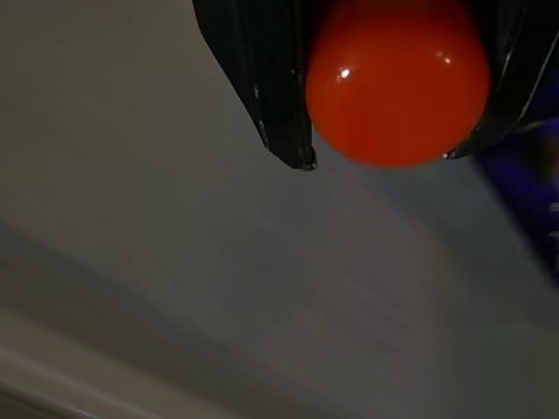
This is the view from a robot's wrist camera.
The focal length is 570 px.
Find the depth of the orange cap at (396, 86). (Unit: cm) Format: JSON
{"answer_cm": 7.2}
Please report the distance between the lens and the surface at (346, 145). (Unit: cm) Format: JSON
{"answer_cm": 8.0}
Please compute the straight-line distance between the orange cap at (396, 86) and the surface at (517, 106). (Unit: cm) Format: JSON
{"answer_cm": 2.2}
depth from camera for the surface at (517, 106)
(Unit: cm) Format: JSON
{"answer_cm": 8.2}
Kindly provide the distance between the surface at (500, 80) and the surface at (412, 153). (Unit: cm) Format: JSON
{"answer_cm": 1.5}
